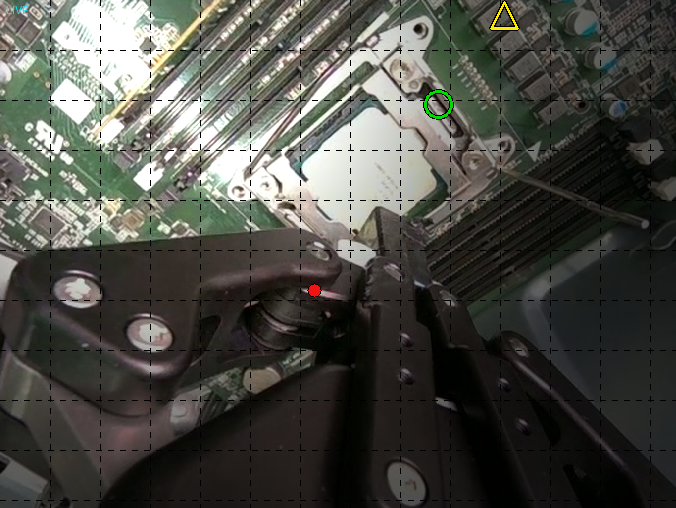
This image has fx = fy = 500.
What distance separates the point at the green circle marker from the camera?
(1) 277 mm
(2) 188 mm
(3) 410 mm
(2) 188 mm
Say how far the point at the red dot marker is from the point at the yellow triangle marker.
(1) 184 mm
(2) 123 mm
(2) 123 mm
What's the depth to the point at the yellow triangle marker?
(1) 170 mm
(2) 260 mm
(1) 170 mm
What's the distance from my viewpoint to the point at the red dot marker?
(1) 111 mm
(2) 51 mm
(1) 111 mm
